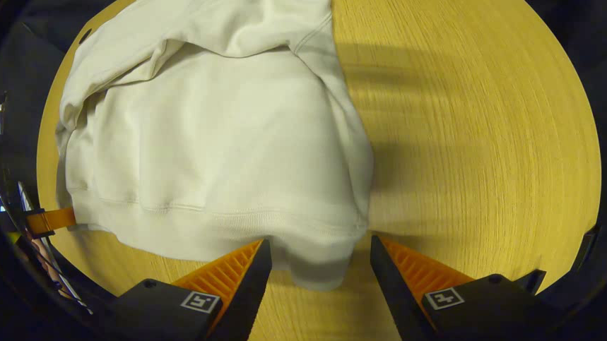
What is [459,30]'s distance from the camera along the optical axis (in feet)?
0.49

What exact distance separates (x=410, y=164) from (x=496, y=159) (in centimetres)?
8.4

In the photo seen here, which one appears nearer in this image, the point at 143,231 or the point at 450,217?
the point at 450,217

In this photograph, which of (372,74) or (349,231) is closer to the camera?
(349,231)

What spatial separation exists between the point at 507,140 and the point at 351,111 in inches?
5.82

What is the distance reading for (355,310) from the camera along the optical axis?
148 mm

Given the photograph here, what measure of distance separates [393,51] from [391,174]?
4.85 inches

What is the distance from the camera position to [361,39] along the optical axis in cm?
16.6

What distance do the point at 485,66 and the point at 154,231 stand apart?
14.09 inches

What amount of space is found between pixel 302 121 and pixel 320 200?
0.197 feet

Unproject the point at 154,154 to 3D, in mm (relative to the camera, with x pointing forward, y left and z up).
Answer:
(169, 132, 12)

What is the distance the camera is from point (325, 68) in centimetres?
14.7

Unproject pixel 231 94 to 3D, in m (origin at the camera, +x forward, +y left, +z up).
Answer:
(0.169, 0.060, 0.068)

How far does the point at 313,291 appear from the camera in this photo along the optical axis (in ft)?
0.51

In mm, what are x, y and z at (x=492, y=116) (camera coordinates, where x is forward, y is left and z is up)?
(142, -166, 49)

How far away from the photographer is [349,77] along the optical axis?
0.542ft

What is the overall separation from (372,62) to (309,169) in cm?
11.6

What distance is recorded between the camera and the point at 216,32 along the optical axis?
0.16 meters

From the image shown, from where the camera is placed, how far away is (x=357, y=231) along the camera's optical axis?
0.14m

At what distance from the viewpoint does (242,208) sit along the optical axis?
6.09 inches
